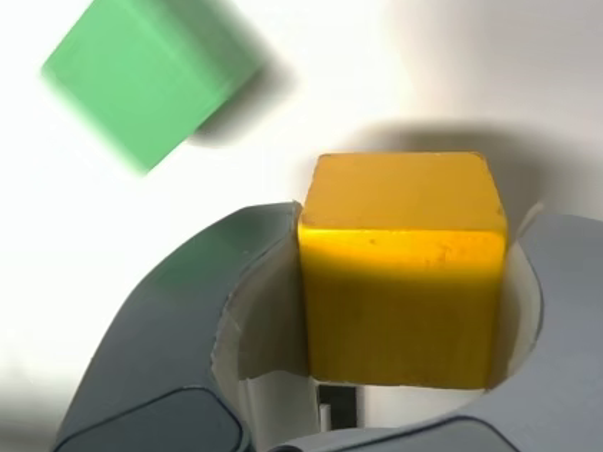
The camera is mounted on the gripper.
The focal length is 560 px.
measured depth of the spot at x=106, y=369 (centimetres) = 7.9
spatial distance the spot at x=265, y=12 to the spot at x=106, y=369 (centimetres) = 13.1
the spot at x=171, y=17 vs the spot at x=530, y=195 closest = spot at x=171, y=17
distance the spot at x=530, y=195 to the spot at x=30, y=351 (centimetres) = 23.8
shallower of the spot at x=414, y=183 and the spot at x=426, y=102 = spot at x=414, y=183
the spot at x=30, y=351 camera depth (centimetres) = 27.2
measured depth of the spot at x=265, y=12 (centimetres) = 17.6
